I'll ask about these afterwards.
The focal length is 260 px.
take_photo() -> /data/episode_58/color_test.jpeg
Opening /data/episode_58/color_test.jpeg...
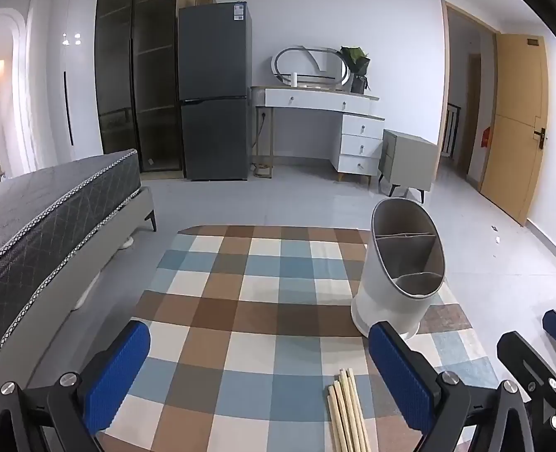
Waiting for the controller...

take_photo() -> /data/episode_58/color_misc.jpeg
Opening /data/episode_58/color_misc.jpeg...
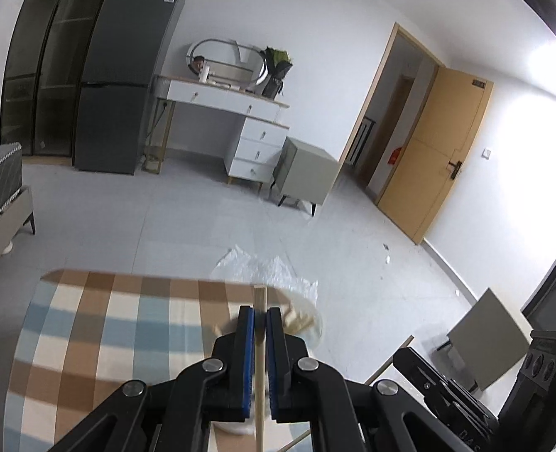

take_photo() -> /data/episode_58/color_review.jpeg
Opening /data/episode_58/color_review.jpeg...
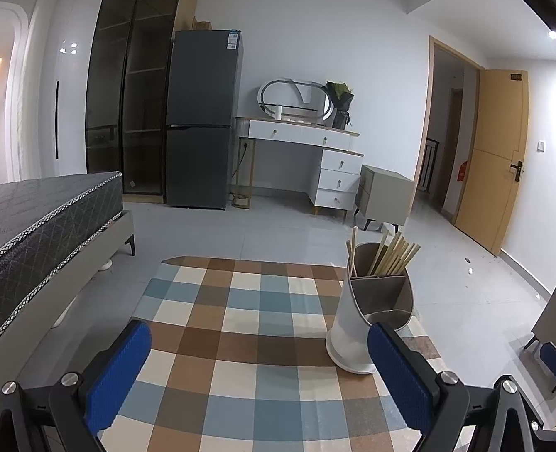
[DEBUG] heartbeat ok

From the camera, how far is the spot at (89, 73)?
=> About 1.46 meters.
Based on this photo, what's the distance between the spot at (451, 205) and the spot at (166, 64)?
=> About 3.61 meters.
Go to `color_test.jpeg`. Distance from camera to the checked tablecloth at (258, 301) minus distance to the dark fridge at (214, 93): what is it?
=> About -1.20 meters.
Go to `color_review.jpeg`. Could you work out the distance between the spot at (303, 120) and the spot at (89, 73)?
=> About 1.97 meters.
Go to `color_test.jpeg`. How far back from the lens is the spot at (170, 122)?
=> About 1.78 meters.
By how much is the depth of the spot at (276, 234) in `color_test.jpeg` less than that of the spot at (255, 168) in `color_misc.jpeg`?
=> 1.37 meters.
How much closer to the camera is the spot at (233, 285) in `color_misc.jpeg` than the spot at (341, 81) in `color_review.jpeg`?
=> 1.47 meters.
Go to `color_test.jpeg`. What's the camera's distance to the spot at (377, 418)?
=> About 0.22 meters.
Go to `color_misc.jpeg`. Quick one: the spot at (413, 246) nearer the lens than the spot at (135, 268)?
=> No.
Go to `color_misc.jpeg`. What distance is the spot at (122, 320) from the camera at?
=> About 0.38 meters.
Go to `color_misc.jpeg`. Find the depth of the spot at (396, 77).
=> About 3.49 meters.
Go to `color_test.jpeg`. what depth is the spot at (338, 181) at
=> About 2.05 meters.
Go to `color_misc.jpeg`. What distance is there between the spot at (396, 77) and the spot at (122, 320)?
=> About 4.74 meters.
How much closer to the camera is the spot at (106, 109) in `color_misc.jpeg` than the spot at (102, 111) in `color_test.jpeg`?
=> 0.41 meters.
